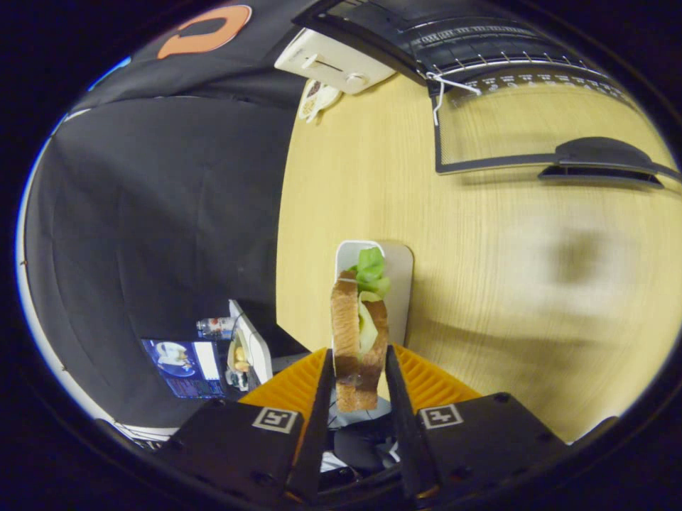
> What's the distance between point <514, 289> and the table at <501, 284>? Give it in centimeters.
1.3 cm
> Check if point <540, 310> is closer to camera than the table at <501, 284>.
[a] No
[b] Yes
[b] Yes
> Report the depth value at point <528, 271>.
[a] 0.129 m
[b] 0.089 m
[a] 0.129 m
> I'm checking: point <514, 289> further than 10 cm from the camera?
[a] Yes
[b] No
[a] Yes
